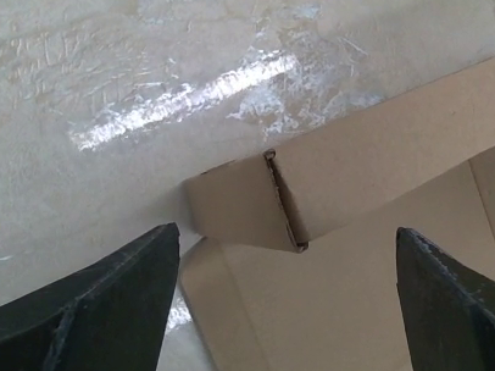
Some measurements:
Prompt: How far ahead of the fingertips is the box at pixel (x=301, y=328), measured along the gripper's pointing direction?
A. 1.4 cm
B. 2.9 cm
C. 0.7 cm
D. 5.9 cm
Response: B.

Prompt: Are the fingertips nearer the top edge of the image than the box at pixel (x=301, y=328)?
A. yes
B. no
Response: A.

